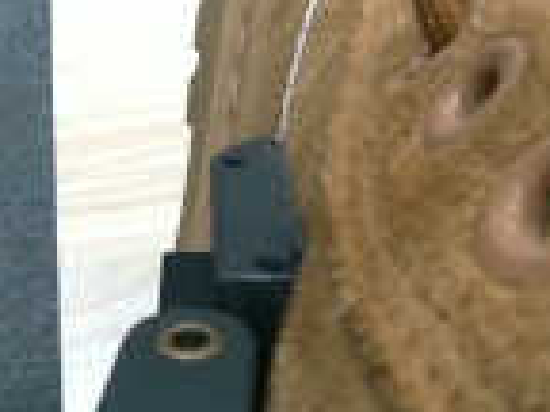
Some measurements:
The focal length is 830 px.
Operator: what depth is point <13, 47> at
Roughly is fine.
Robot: Close to 118cm.
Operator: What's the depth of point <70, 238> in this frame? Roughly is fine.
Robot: Roughly 36cm.
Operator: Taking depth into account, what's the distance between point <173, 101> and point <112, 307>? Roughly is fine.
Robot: ~11cm
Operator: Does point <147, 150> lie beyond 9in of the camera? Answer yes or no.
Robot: Yes
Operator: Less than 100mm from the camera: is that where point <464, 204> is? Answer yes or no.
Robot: Yes
